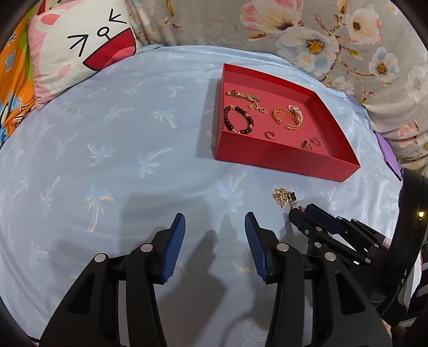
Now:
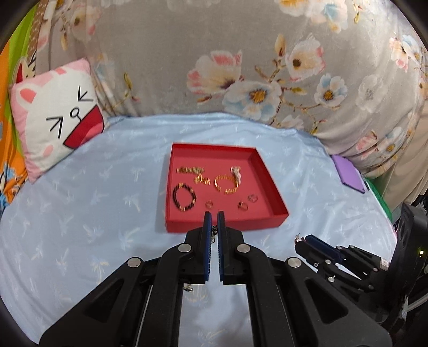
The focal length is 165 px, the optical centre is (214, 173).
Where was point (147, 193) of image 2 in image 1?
[187, 110]
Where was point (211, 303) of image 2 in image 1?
hidden
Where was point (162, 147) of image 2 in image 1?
[207, 71]
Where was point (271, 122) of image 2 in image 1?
[322, 79]
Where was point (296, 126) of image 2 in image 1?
[347, 90]
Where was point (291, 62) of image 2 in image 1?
[351, 23]
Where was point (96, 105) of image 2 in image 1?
[129, 29]
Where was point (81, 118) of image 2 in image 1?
[109, 37]
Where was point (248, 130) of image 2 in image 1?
[302, 78]
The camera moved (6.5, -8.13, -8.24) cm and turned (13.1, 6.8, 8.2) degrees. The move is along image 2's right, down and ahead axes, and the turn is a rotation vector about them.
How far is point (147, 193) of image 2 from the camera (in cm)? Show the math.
Match in image 1: (187, 110)
Lens distortion: too large to triangulate
Depth by eye ≈ 35.0 cm
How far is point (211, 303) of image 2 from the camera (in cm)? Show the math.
Match in image 1: hidden, so can't triangulate
Depth by eye ≈ 20.5 cm
